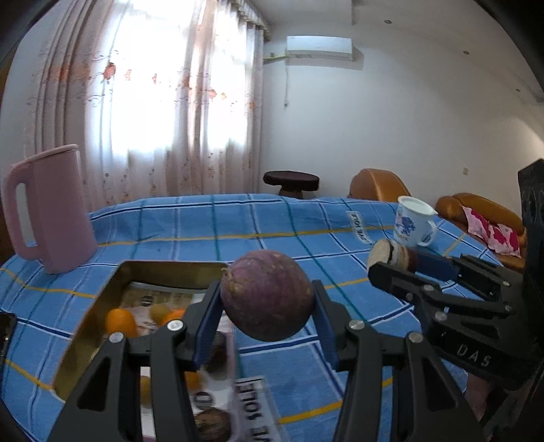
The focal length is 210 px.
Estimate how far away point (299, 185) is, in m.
2.021
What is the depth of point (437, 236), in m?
0.387
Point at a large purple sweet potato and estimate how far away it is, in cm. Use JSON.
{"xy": [267, 293], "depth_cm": 8.6}
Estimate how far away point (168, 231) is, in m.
0.369
